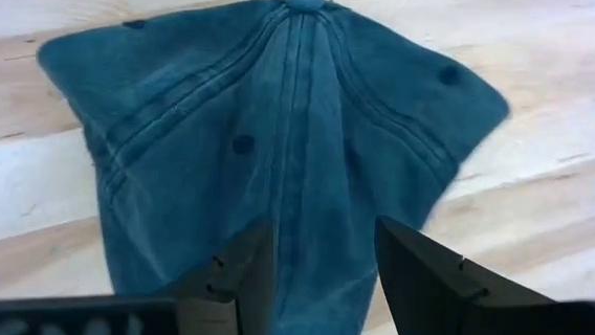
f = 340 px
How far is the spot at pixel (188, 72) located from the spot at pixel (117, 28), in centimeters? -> 3.8 centimeters
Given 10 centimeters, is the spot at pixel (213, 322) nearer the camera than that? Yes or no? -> yes
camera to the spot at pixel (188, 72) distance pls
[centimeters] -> 16.0 centimeters
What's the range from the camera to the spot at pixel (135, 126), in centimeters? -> 15.3 centimeters
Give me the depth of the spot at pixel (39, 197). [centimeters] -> 18.4 centimeters
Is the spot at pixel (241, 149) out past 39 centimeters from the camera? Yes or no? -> no
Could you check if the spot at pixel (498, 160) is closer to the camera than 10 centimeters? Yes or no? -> no
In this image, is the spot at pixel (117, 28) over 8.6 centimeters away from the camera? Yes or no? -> yes
